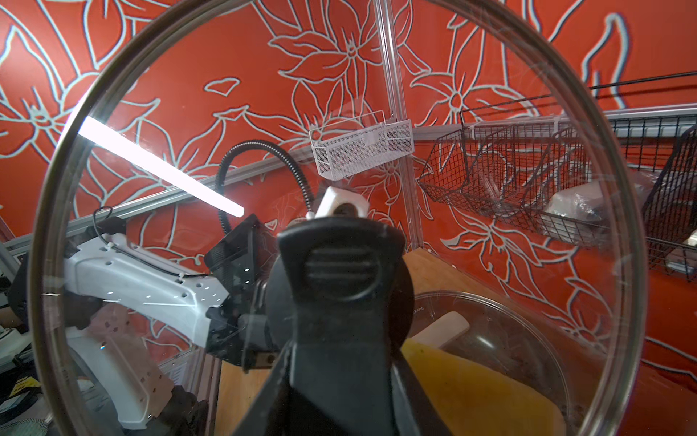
Point (223, 110) lies at roughly 63.4 centimeters from the camera.
Point (232, 93) lies at roughly 63.3 centimeters from the camera.
Point (223, 350) lies at roughly 29.8 centimeters from the camera.
Point (405, 72) lies at roughly 72.4 centimeters from the camera.
Point (326, 97) lies at roughly 71.9 centimeters from the camera.
Point (401, 72) lies at roughly 74.0 centimeters from the camera.
